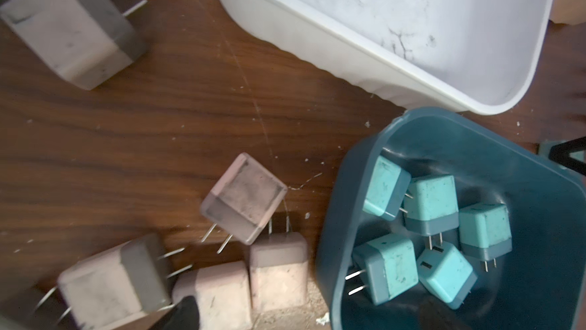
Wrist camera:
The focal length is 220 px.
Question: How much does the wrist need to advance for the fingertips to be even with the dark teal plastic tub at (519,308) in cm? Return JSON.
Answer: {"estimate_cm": 7.8}

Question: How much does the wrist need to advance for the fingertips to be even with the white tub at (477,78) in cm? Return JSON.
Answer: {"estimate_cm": 14.3}

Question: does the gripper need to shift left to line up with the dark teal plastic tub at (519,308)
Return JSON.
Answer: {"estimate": false}

